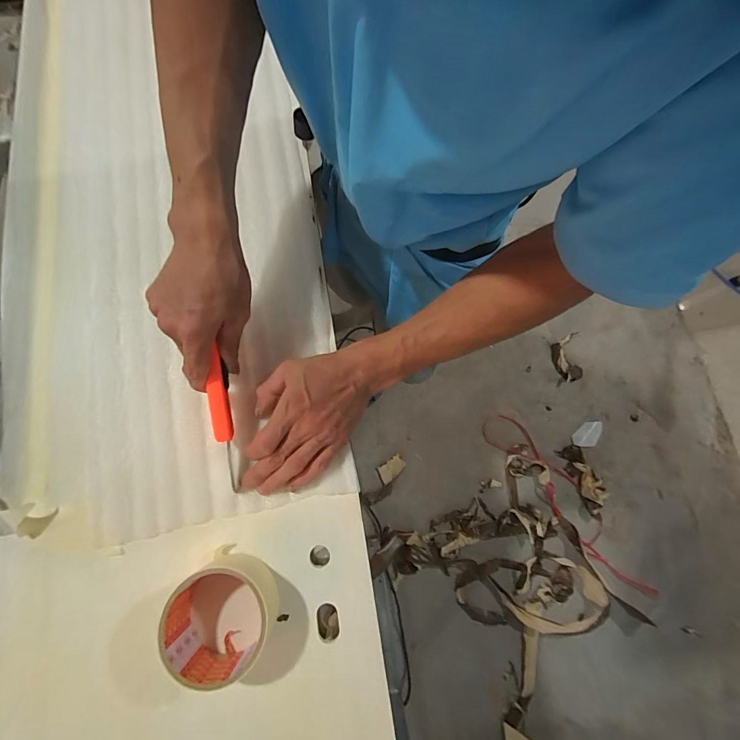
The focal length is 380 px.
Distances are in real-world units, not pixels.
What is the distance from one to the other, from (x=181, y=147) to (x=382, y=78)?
16.9 cm

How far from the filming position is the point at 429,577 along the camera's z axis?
3.758ft

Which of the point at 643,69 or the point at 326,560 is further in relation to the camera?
the point at 326,560

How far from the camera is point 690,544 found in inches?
47.48

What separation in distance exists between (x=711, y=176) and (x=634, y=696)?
158.7cm

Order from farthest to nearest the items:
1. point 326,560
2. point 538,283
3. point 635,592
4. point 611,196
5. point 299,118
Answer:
1. point 635,592
2. point 299,118
3. point 326,560
4. point 538,283
5. point 611,196

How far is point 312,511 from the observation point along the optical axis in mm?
369

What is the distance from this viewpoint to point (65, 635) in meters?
0.336

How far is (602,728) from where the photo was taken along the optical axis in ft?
3.750

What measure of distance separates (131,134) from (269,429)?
41.7 centimetres

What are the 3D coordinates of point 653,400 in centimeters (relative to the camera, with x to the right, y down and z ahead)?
(97.8, 10.6, 130.9)

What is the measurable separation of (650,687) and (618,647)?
129 mm

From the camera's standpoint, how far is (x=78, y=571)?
0.347 m

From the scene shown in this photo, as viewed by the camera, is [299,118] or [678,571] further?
[678,571]

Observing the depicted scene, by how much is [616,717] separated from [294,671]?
139.1cm

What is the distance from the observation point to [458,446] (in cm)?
125.1

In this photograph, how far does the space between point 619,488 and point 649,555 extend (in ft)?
0.710

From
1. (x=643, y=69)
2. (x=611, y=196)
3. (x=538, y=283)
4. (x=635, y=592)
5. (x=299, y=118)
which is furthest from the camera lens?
(x=635, y=592)

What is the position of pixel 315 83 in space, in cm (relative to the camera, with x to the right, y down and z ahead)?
(-4.5, -23.9, 31.7)

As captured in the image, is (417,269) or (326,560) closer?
(326,560)

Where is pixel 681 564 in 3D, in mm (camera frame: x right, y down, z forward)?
(961, 602, 1173)

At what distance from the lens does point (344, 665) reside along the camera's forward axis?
1.108 ft

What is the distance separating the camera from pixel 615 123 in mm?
180
